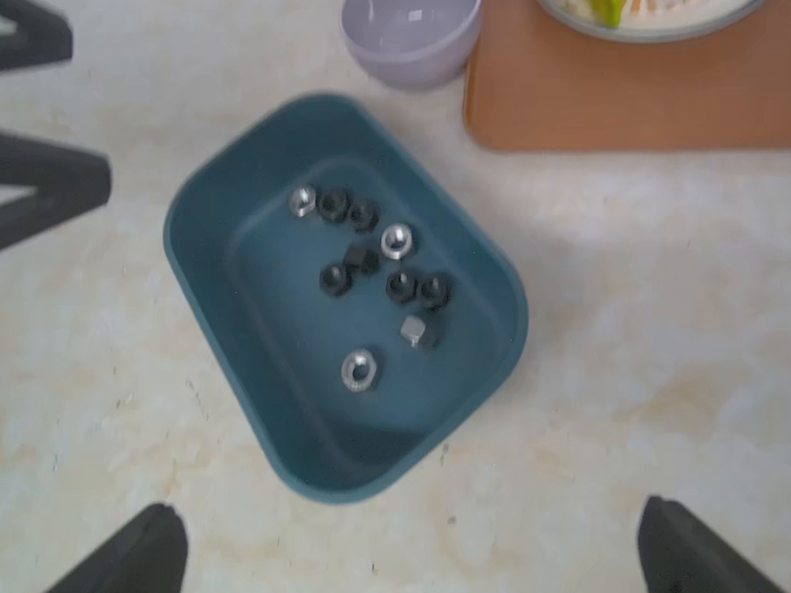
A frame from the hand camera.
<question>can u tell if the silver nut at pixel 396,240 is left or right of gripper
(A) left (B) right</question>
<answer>(A)</answer>
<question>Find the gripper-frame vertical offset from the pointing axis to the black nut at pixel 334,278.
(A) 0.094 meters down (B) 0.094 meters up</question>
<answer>(A)</answer>
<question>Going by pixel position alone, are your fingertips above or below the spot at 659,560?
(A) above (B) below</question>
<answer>(A)</answer>
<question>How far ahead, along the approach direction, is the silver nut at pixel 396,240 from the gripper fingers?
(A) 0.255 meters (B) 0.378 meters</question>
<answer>(A)</answer>
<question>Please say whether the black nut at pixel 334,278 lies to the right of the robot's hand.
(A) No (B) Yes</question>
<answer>(A)</answer>
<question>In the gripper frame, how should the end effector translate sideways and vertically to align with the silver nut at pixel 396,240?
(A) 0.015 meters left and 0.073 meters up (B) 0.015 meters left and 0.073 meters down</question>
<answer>(B)</answer>
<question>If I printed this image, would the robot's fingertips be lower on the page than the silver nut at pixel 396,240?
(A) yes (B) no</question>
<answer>(A)</answer>
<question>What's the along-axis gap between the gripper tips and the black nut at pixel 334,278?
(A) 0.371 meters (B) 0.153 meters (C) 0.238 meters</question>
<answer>(C)</answer>
